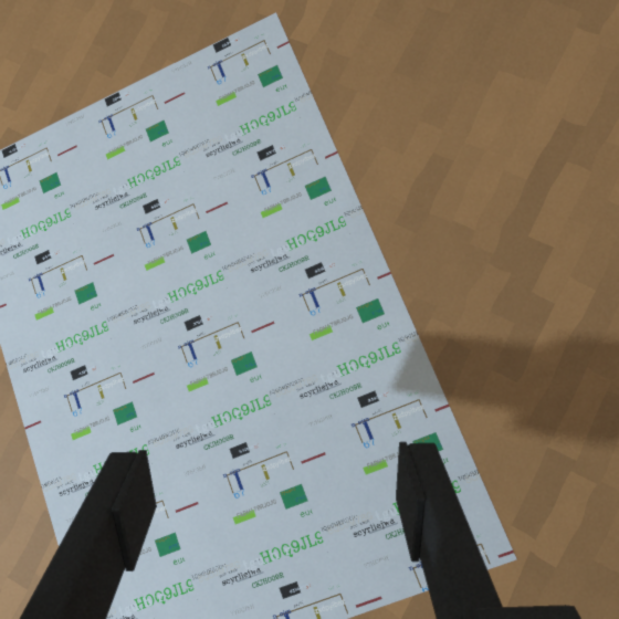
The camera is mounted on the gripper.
From where this photo was taken, how far away is the surface at (470,344)? Tell me briefly. Answer: Roughly 22.6 centimeters from the viewpoint.
From the camera's point of view, is the surface at (95,452) or the surface at (616,385) farther away? Tell me briefly. Answer: The surface at (95,452), by depth.
How much distance separates the camera from the surface at (172,70)? Tell me briefly. Answer: About 26.7 centimeters.
Say how much deeper the surface at (16,233) sits than the surface at (402,440). Tell me briefly. Answer: 4.5 centimeters more distance.
